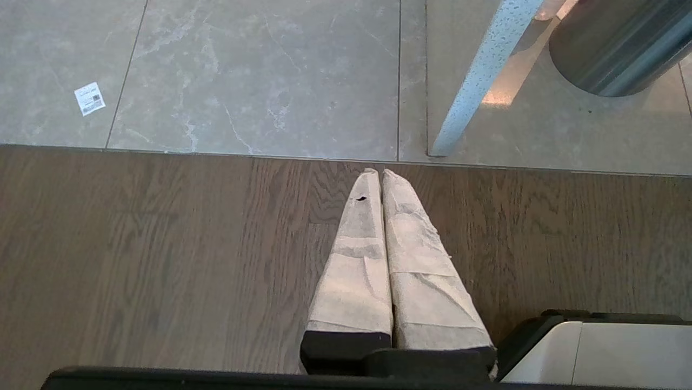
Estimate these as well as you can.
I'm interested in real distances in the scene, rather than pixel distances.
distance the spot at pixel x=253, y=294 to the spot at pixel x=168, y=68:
56 cm
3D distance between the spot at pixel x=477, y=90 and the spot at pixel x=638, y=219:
48 cm
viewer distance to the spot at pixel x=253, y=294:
68 cm
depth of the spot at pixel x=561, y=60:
78 cm
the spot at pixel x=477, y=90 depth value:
51 cm
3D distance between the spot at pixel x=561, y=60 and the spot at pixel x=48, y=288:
118 cm
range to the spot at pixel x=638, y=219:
70 cm
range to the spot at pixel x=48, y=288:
69 cm
